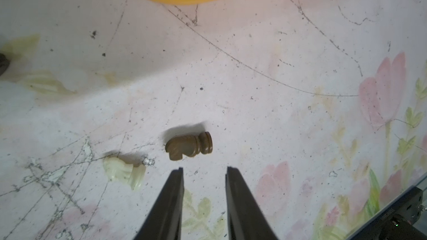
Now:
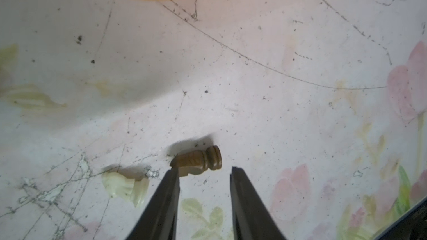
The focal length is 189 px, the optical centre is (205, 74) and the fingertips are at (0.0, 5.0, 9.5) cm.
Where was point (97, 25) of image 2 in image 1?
[110, 23]
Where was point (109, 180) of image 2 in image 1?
[110, 164]
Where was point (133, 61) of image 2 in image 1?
[139, 57]
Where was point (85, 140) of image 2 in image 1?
[90, 126]
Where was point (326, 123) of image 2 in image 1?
[305, 125]
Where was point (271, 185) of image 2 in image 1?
[255, 180]
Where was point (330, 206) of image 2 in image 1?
[308, 203]
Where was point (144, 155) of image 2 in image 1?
[142, 143]
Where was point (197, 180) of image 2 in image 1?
[189, 170]
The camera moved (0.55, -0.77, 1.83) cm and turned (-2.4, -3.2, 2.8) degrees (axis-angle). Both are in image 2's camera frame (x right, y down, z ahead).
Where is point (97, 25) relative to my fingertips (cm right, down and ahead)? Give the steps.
Same point in image 1: (110, 23)
Lens distortion: small
Without the rotation = (110, 23) rotated by (2.4, 3.2, -2.8) degrees = (119, 20)
Parallax in x = 119 - 97 = 22 px
Pixels from centre = 119 - 205 = -86 px
Depth = (focal length · move right - pixels from centre · move ahead) / parallax = (189 · 0.55 - (-86) · 1.83) / 22 = (103.95 - (-157.38)) / 22 = 261.33 / 22 = 11.9 cm
Right of the camera ≈ -6.8 cm
Down from the camera ≈ -2.9 cm
Offset = (right, down, depth) - fingertips = (-6.8, -2.9, 11.9) - (0.0, 5.0, 9.5) = (-6.8, -7.9, 2.4) cm
Between the fingers? no
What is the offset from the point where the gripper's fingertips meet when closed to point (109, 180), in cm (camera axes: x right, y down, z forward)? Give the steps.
Same point in image 1: (110, 164)
Lens distortion: small
Without the rotation = (110, 164) rotated by (2.4, 3.2, -2.8) degrees = (129, 156)
Parallax in y = 156 - 180 = -24 px
Pixels from centre = 156 - 74 = 82 px
Depth = (focal length · move down - pixels from centre · move ahead) / parallax = (189 · (-0.77) - 82 · 1.83) / (-24) = (-145.53 - 150.06) / (-24) = -295.59 / (-24) = 12.3 cm
Right of the camera ≈ -6.2 cm
Down from the camera ≈ 6.5 cm
Offset = (right, down, depth) - fingertips = (-6.2, 6.5, 12.3) - (0.0, 5.0, 9.5) = (-6.2, 1.5, 2.8) cm
Between the fingers? no
